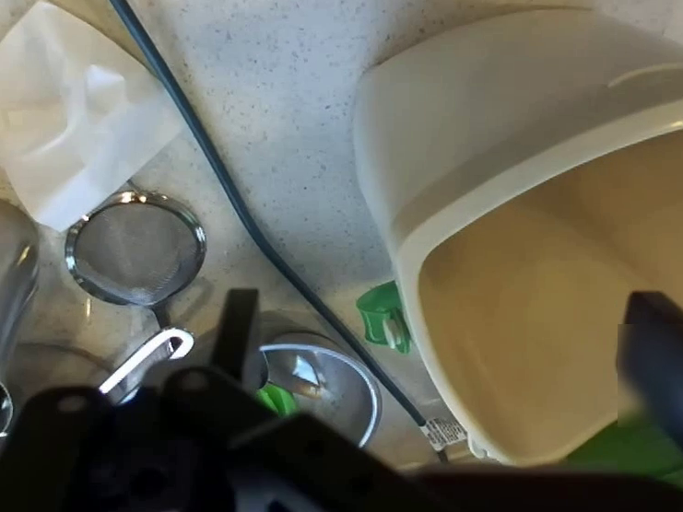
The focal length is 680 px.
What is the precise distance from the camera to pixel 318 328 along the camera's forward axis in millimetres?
605

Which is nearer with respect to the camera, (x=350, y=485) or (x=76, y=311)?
(x=350, y=485)

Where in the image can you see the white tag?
(445, 433)

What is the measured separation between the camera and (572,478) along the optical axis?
98 millimetres

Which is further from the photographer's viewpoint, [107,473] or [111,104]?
[111,104]

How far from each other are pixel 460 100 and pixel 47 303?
354 millimetres

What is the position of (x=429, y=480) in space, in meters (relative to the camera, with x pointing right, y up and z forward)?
(0.012, -0.032, 0.097)

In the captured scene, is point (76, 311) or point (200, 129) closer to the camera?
point (200, 129)

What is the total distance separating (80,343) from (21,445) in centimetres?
49.2

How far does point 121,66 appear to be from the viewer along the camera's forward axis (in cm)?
40.4

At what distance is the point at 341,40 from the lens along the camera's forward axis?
0.456 meters

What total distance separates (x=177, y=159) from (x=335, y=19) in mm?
146

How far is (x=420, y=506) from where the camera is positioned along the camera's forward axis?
8.0 centimetres

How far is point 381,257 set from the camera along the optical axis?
1.907ft

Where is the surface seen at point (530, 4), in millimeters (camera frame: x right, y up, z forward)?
(132, 177, 477)

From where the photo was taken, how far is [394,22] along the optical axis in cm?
45.9

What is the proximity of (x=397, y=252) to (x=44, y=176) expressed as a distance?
0.239 m

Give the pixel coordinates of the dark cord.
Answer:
(247, 220)

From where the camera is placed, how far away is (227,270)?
0.543 metres
